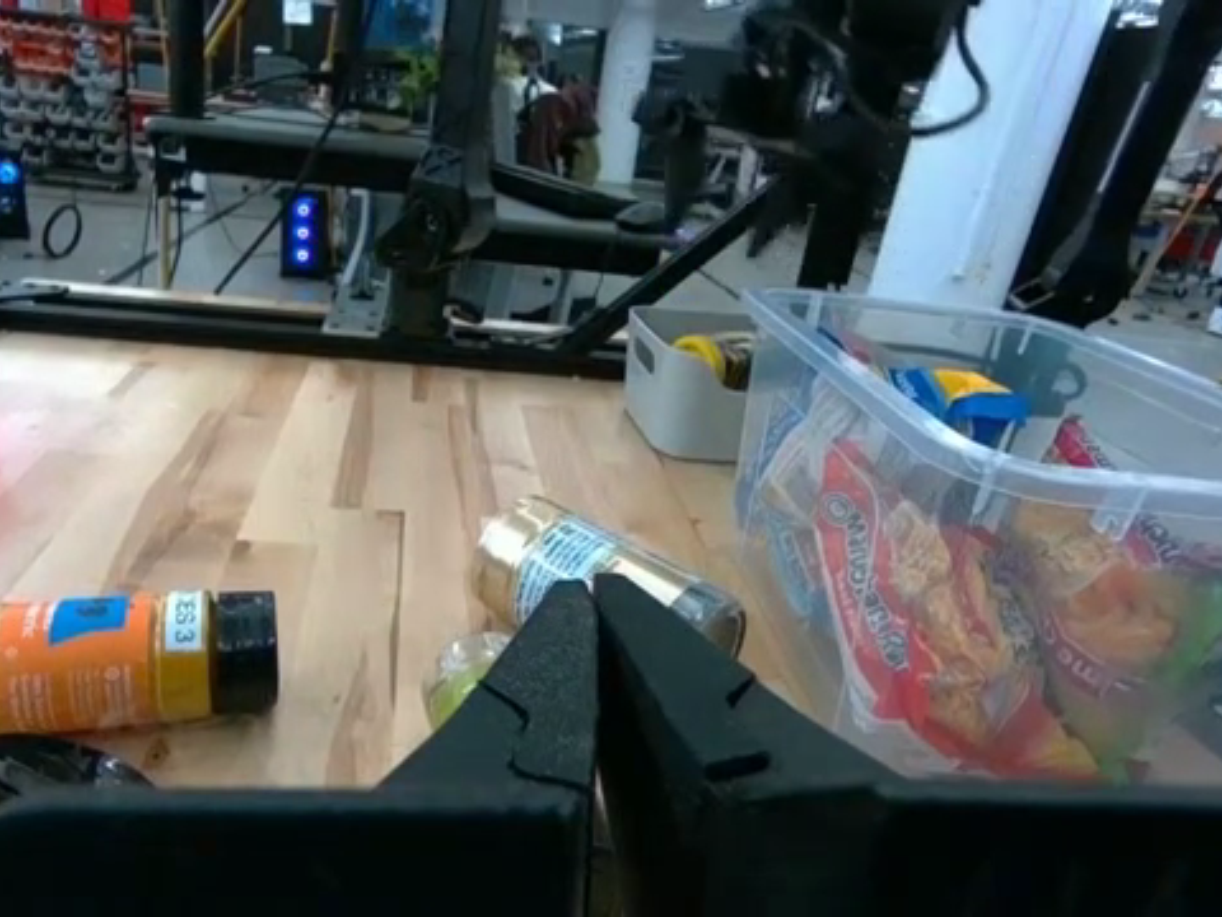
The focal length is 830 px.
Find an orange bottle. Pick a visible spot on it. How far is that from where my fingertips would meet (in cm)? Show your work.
Where the fingertips would meet: pixel (585, 610), depth ≈ 11.0 cm
Orange bottle: pixel (103, 655), depth ≈ 27.9 cm
Ahead = object depth - fingertip depth = 27.9 - 11.0 = 16.9 cm
Right of the fingertips ≈ -14.8 cm
Down from the fingertips ≈ 4.5 cm
Total distance = sqrt(ahead^2 + right^2 + down^2) = sqrt(16.9^2 + (-14.8)^2 + 4.5^2) = 22.9 cm
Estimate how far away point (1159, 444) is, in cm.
37.5
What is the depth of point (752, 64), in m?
0.579
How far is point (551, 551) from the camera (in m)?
0.357
